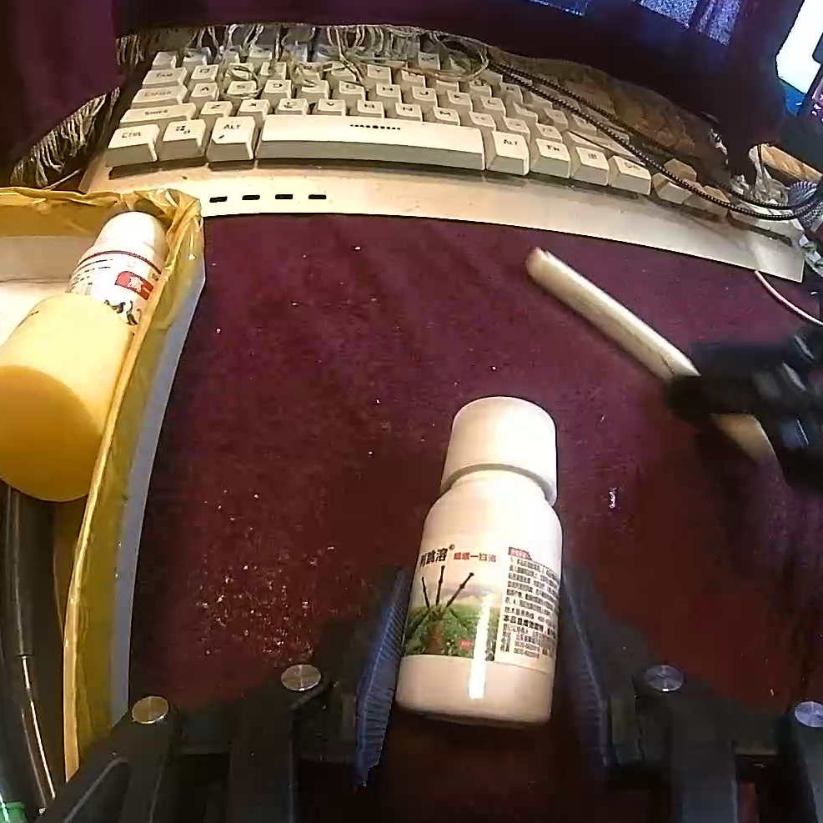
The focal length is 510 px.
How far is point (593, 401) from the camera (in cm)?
17.6
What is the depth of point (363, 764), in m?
0.065
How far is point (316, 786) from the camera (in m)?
0.061
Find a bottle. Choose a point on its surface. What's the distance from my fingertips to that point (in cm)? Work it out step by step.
Where the fingertips would meet: pixel (475, 582), depth: about 13.1 cm
Bottle: pixel (481, 625), depth: about 9.6 cm
Forward = object depth - fingertip depth = 9.6 - 13.1 = -3.5 cm
Right of the fingertips: about 0.1 cm
Down from the fingertips: about 0.0 cm
Total distance = sqrt(forward^2 + right^2 + down^2) = sqrt((-3.5)^2 + 0.1^2 + 0.0^2) = 3.5 cm
